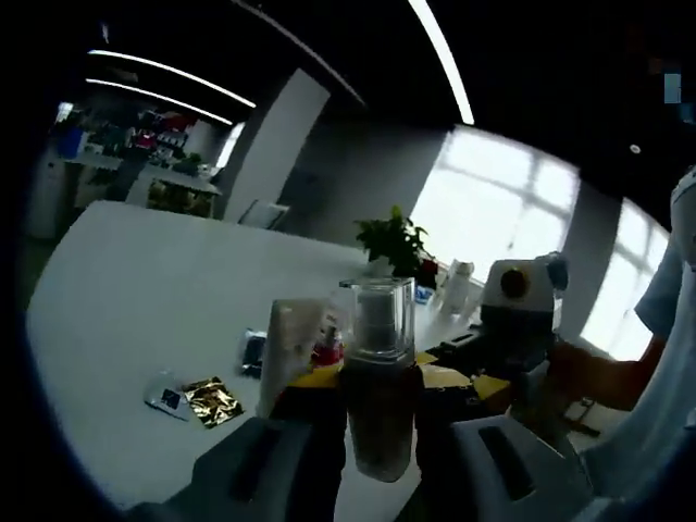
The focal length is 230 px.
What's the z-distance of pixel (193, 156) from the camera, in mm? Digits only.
3149
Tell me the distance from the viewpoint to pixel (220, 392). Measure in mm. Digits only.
212
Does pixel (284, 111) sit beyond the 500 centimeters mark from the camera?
no
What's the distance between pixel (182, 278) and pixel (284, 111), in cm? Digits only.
256.5
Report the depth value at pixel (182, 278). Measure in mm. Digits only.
379
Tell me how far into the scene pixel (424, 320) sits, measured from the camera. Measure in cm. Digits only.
84.2
